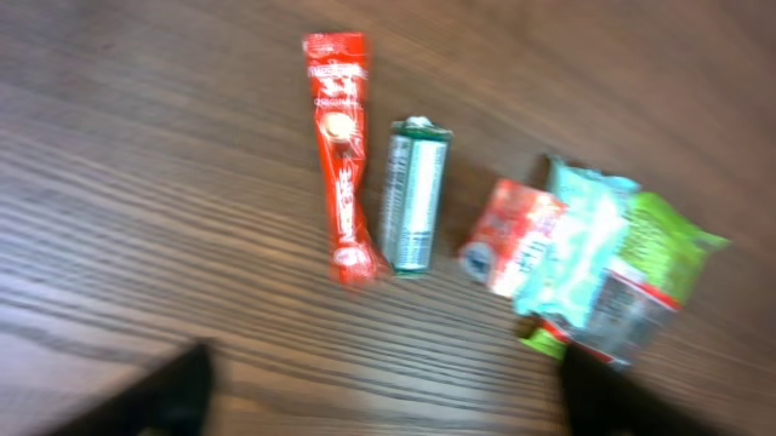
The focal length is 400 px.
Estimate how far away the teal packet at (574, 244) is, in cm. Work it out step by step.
Physical size ≈ 12.2 cm
Edges: (554, 316), (595, 170)
Size in pixels = √((595 - 554)² + (316 - 170)²) = 152 px
Depth = focal length × physical size / size in pixels = 400 × 12.2 / 152 = 32.1 cm
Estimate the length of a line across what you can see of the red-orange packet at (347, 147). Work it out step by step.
Physical size ≈ 15.9 cm
Edges: (333, 32), (365, 280)
Size in pixels = √((365 - 333)² + (280 - 32)²) = 250 px
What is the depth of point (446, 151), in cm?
27.6
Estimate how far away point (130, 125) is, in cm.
21.3
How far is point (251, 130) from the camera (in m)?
0.23
